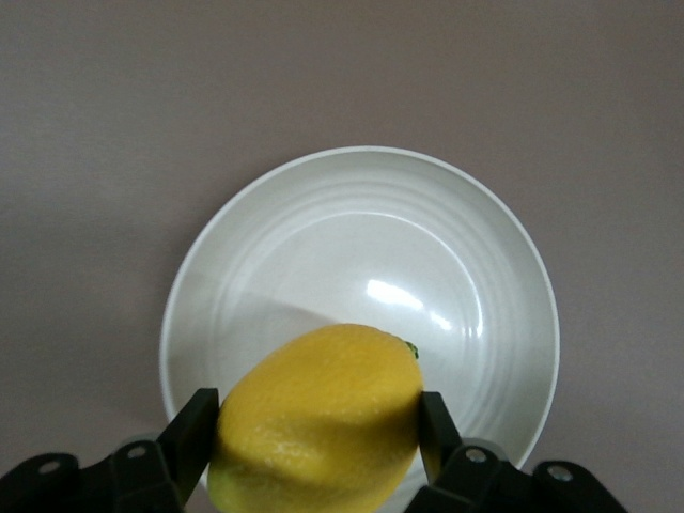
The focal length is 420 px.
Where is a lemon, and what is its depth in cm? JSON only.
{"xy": [316, 430], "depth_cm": 12.4}
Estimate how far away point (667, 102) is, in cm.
26.3
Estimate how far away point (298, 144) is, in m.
0.221
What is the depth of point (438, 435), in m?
0.123
